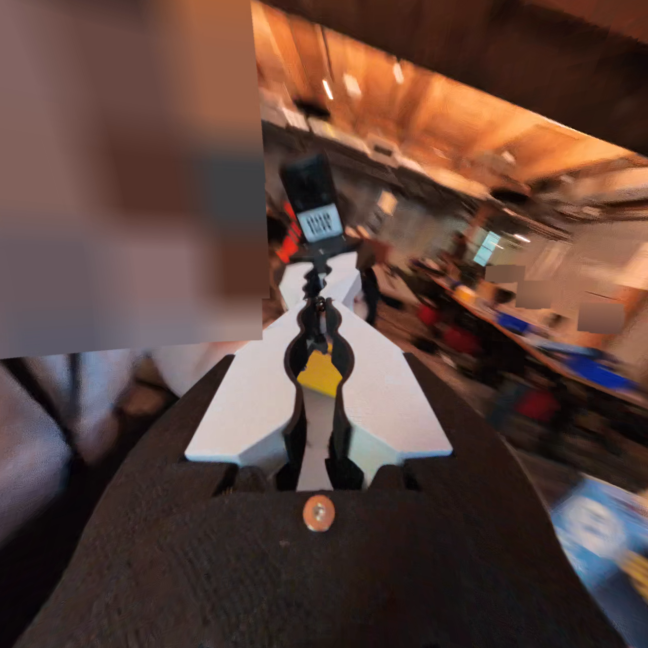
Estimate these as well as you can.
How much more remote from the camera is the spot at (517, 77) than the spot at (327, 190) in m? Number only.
2.15
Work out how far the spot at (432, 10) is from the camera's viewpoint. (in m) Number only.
2.29
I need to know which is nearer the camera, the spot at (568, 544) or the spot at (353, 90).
spot at (568, 544)
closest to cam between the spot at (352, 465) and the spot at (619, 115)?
spot at (352, 465)
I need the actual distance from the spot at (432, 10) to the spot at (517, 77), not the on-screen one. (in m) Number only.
0.93
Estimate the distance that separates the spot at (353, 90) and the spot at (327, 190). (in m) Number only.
5.90
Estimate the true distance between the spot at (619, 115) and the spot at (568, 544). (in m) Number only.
3.38
